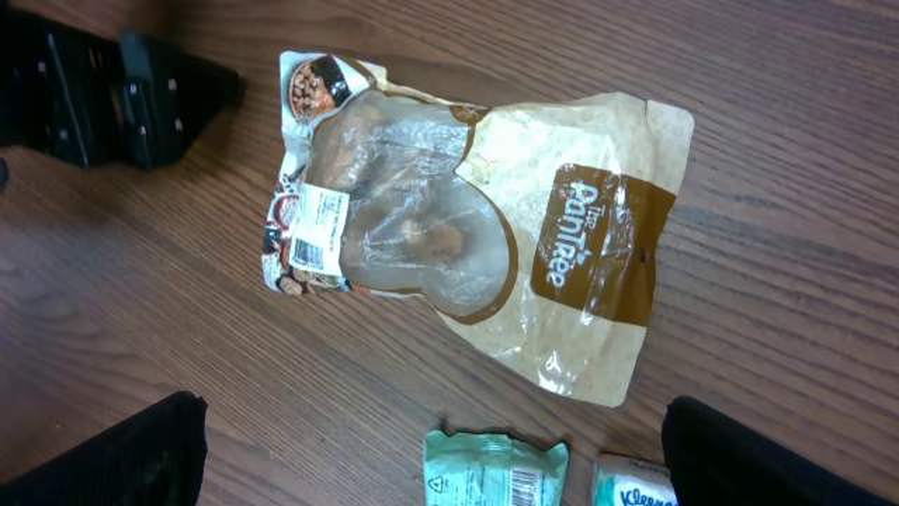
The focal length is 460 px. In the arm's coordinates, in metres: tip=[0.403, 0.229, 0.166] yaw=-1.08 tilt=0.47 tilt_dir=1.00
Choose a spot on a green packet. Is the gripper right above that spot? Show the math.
Green packet: at (488, 470)
Spot straight below the gripper: (512, 313)
Error right in the image ≈ -0.014 m
Error up in the image ≈ -0.088 m
Image right, in the arm's axes = (cos(yaw), sin(yaw)) = (cos(-1.08), sin(-1.08)) = (0.471, -0.882)
Image up, in the arm's axes = (-sin(yaw), cos(yaw)) = (0.882, 0.471)
Move = error right × image right + error up × image up = -0.014 × (0.471, -0.882) + (-0.088) × (0.882, 0.471) = (-0.084, -0.029) m
Target = tip + move = (0.403, 0.229) + (-0.084, -0.029) = (0.319, 0.200) m
Length of the move = √((-0.084)² + (-0.029)²) = 0.089 m
Lined up (within 0.02 m)? 0.089 ≥ 0.02, so no
